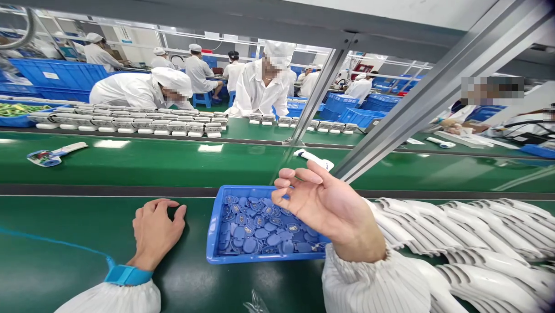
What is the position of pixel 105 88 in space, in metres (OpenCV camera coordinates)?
(-1.173, -0.625, 0.777)

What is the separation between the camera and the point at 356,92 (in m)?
3.511

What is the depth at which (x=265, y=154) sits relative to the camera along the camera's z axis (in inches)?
67.29

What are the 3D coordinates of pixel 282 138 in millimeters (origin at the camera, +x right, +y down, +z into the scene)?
(30, -165, 977)

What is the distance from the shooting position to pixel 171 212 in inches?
11.94

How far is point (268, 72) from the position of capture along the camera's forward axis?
939 millimetres

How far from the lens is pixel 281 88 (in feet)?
3.601

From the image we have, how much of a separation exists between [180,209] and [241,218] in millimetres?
146

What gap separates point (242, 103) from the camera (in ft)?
3.453

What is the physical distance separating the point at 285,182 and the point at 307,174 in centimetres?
3.4

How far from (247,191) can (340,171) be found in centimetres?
24.5

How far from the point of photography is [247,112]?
3.654 ft

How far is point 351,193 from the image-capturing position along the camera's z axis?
187mm

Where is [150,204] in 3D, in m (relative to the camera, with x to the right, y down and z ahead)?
(-0.286, 0.144, 0.280)

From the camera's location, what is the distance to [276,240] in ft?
1.012
